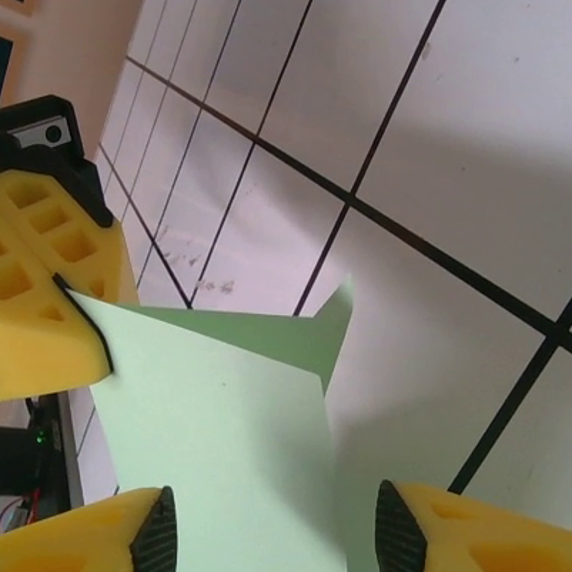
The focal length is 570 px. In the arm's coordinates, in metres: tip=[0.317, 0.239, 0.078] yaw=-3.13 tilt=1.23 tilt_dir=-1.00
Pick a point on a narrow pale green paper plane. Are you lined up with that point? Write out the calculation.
Narrow pale green paper plane: at (210, 402)
Going straight down, the gripper lands at: (315, 518)
Error right in the image: about -0.014 m
Error up in the image: about 0.022 m
Image right, in the arm's axes = (cos(yaw), sin(yaw)) = (cos(-3.13), sin(-3.13)) = (-1.000, -0.012)
Image up, in the arm's axes = (-sin(yaw), cos(yaw)) = (0.012, -1.000)
Move = error right * image right + error up * image up = -0.014 * (-1.000, -0.012) + 0.022 * (0.012, -1.000) = (0.014, -0.022) m
New position = tip + move = (0.317, 0.239) + (0.014, -0.022) = (0.331, 0.217) m
Length of the move = sqrt(0.014^2 + (-0.022)^2) = 0.026 m
Lined up (within 0.02 m)? 0.026 >= 0.02, so no
